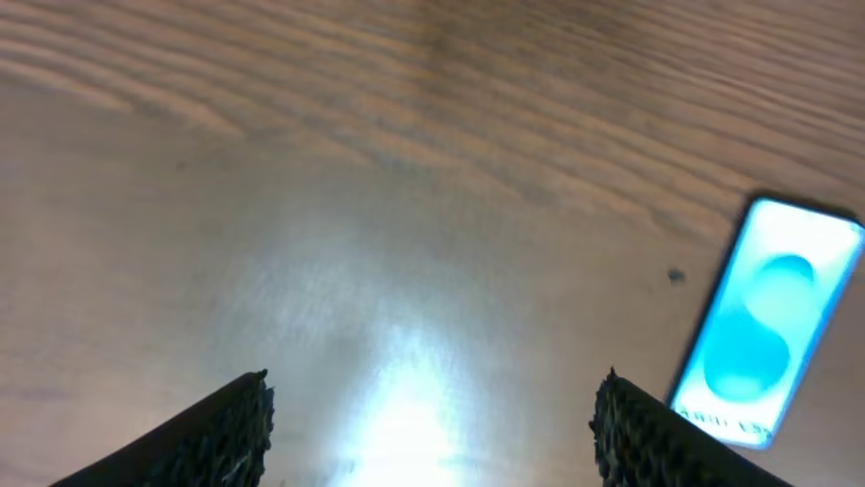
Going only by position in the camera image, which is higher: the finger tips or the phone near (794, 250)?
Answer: The phone near (794, 250) is higher in the camera image.
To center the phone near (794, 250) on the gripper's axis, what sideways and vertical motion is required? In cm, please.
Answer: You'd move 21.8 centimetres to the right and 4.8 centimetres down.
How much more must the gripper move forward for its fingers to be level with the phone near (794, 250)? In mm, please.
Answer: It's 165 millimetres.
